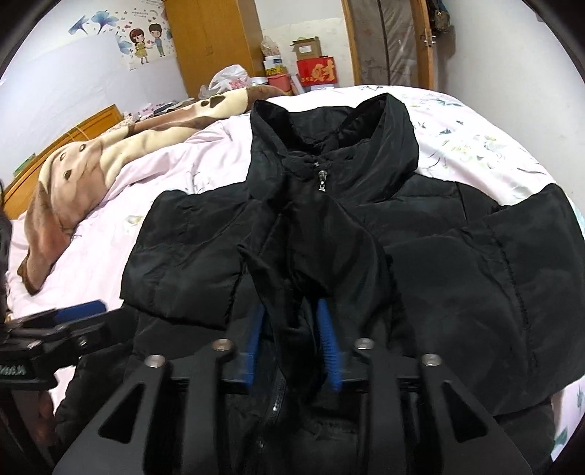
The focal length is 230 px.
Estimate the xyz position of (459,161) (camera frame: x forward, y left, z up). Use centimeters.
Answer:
(27.8, -28.0, 14.1)

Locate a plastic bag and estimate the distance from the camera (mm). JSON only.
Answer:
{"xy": [230, 79], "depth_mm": 1413}

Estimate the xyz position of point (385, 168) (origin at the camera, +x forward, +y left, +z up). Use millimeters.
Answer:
(251, -117, 95)

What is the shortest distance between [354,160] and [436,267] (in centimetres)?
17.6

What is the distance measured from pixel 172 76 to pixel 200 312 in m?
2.518

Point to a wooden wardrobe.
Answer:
(216, 40)

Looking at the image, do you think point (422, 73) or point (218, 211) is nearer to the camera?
point (218, 211)

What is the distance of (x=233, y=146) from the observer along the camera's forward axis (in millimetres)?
517

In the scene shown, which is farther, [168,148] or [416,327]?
[168,148]

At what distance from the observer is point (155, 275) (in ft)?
0.724

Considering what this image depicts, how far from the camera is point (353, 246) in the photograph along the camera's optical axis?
0.448 feet

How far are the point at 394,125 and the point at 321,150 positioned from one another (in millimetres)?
156

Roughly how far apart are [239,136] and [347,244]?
52.5 centimetres

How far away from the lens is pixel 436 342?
0.126 metres

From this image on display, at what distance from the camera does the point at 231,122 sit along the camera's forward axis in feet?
2.005

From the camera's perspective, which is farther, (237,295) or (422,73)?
(422,73)

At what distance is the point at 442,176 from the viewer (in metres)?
0.277

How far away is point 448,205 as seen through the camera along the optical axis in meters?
0.206

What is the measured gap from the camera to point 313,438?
104mm
